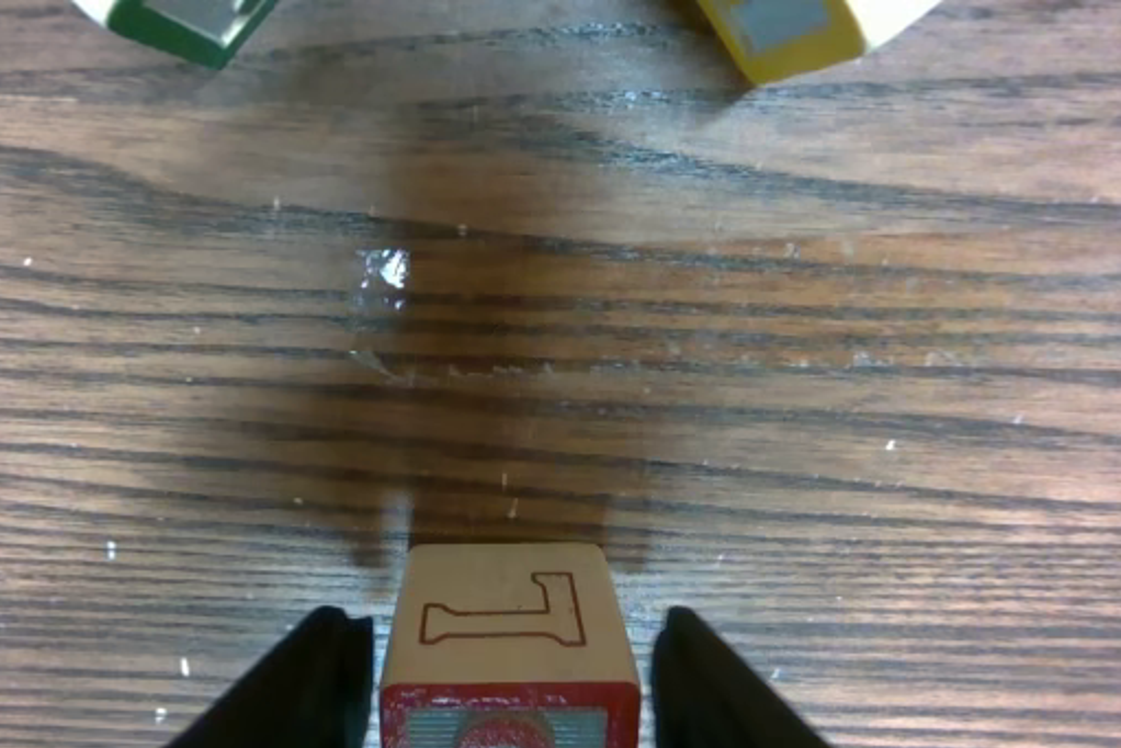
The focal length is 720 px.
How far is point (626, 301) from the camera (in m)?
0.095
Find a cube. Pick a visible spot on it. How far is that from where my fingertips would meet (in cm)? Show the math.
Where the fingertips would meet: pixel (479, 648), depth ≈ 9.5 cm
Cube: pixel (512, 687), depth ≈ 7.7 cm
Ahead = object depth − fingertip depth = 7.7 − 9.5 = -1.8 cm
Right of the fingertips ≈ 0.4 cm
Down from the fingertips ≈ -0.2 cm
Distance = √(ahead² + right² + down²) = √((-1.8)² + 0.4² + (-0.2)²) = 1.9 cm
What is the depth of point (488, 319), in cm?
9.6
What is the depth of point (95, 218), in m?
0.093
